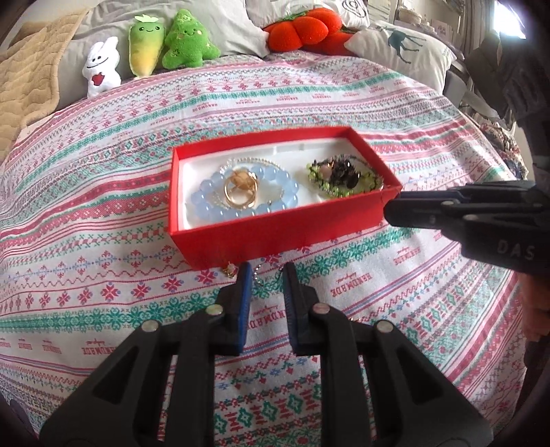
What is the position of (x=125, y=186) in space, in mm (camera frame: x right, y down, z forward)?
(-157, -34, 198)

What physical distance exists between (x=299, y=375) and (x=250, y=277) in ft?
0.28

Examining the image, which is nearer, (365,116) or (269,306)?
(269,306)

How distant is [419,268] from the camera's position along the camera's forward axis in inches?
6.45

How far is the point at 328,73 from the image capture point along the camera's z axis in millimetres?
375

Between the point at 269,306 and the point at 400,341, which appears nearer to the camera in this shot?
the point at 400,341

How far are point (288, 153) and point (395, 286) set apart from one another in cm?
15.6

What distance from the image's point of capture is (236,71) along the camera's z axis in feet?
1.14

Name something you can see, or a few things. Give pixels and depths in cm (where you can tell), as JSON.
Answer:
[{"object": "blue bead bracelet", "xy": [203, 203]}, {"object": "red box", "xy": [275, 237], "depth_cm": 15.1}, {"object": "thin silver chain", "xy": [256, 277]}]

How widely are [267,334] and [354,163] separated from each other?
0.536 feet

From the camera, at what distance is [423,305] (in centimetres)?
13.8

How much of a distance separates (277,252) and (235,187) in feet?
0.20

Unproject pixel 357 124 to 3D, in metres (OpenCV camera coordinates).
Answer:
(0.150, -0.152, 0.302)

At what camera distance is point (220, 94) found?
31.1 centimetres

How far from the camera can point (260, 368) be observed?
0.12 m

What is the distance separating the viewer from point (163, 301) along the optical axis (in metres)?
0.14

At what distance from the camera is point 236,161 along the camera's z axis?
0.18 meters

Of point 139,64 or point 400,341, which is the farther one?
point 139,64
